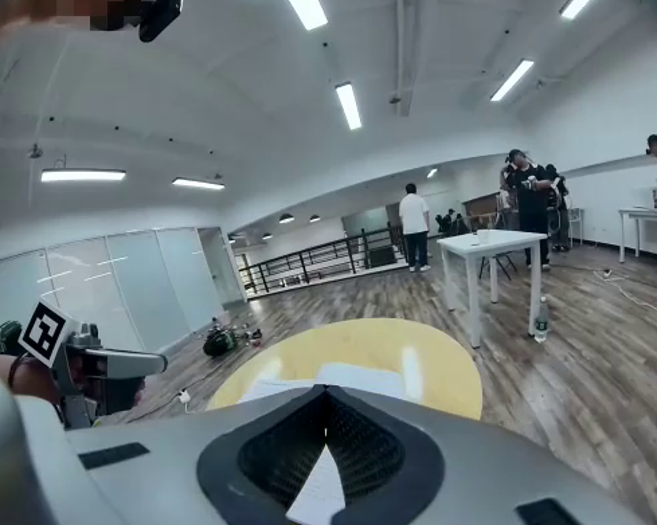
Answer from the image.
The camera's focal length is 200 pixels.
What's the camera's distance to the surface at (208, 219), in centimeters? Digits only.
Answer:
504.2
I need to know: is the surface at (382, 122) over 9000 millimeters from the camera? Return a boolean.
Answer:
false
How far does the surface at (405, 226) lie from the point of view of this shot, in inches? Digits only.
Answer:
149.3
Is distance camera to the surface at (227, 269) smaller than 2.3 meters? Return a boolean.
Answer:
false
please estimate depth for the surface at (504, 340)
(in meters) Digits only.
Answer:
1.196
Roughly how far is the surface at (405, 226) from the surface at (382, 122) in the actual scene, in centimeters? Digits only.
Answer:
249.5
